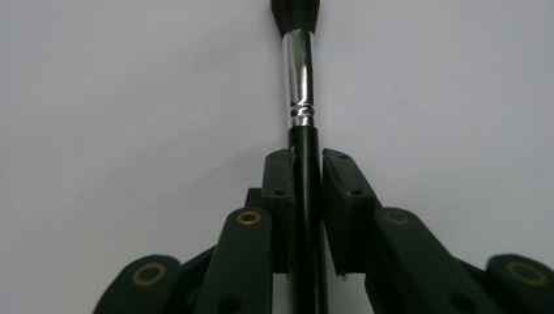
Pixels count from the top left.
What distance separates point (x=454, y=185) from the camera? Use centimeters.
11.1 cm
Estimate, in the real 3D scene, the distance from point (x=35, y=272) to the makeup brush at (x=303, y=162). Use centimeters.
10.5 cm
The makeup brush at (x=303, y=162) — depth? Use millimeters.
93 mm
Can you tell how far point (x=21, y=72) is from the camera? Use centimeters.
13.2 cm
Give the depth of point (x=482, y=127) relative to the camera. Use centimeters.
11.9 cm
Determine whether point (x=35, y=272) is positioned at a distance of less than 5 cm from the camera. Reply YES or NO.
NO
